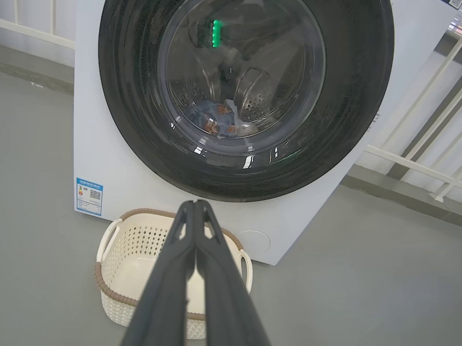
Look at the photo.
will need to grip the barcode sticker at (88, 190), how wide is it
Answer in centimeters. 6.5 centimeters
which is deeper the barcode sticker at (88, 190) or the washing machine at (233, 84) the barcode sticker
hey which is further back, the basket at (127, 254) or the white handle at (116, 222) the basket
